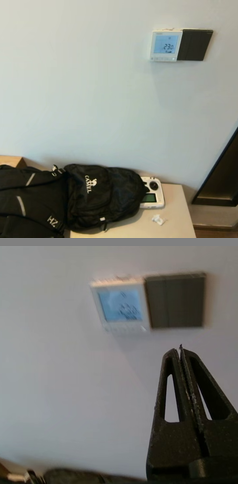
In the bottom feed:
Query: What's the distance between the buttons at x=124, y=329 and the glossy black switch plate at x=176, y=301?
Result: That's roughly 10.3 centimeters.
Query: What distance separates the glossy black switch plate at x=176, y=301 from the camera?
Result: It's about 33.7 centimeters away.
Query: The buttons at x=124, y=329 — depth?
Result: Estimated at 38.7 centimeters.
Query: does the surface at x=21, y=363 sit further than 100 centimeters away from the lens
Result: nope
